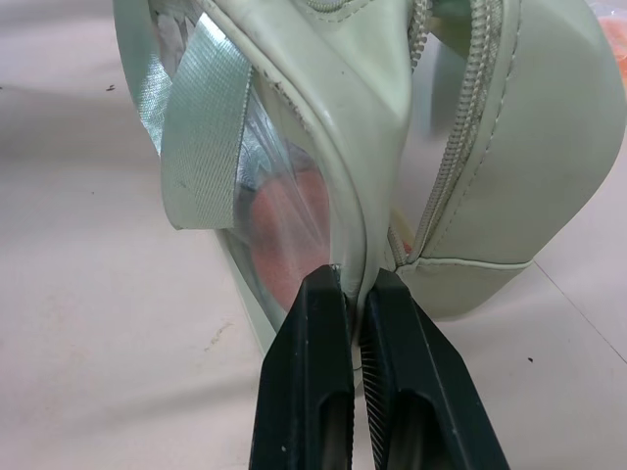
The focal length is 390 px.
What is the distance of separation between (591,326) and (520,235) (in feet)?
0.390

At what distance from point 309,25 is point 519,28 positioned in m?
0.041

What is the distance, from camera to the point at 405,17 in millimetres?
80

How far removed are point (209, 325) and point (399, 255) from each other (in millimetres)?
115

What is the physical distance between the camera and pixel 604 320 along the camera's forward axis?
191 mm

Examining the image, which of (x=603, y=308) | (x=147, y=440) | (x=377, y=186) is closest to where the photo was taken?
(x=377, y=186)

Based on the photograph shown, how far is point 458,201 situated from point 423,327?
3.9cm

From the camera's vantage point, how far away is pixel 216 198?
0.142 meters

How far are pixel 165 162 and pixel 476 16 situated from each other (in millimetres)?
104

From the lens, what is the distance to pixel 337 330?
2.65 inches

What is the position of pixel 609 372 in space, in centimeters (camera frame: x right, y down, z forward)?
(14.0, 6.4, 17.6)

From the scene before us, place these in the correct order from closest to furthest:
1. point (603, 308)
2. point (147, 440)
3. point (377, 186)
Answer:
point (377, 186) < point (147, 440) < point (603, 308)

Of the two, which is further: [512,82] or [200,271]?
[200,271]

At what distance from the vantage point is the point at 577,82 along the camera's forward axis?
3.21 inches

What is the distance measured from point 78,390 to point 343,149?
0.166 metres

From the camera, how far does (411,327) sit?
0.068m

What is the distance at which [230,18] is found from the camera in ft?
0.254

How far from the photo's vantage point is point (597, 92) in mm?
84

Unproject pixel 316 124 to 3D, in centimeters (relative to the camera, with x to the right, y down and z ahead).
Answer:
(0.2, -2.0, 7.1)

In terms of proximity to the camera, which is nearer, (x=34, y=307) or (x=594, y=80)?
(x=594, y=80)

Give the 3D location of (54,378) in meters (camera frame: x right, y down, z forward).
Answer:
(-0.112, 0.064, 0.169)

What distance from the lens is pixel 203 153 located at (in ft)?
0.424
